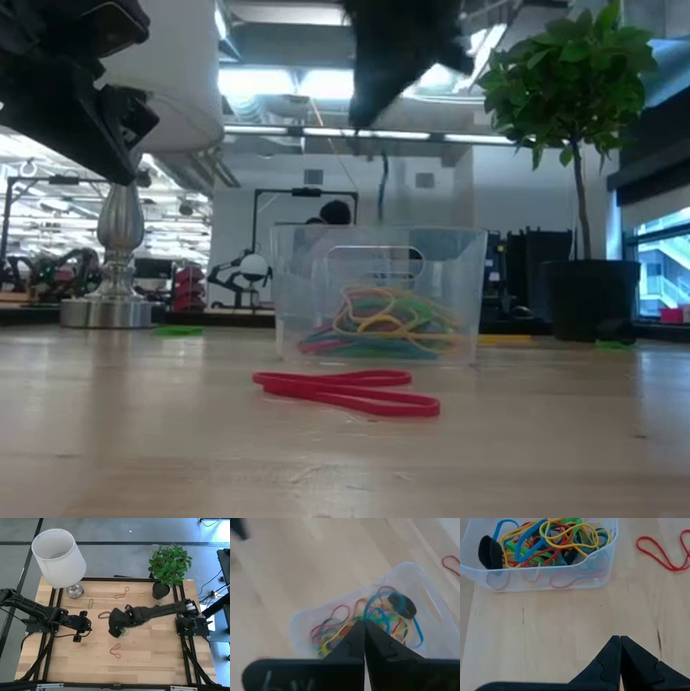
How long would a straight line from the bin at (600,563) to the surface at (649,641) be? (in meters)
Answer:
About 0.104 m
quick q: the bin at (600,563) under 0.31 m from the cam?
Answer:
Yes
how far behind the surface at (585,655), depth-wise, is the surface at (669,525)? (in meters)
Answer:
About 0.060 m
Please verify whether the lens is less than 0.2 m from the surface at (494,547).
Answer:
No
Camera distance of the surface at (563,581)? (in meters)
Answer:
About 0.251 m
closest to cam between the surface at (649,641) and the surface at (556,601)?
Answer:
The surface at (649,641)
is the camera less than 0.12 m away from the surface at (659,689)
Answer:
Yes
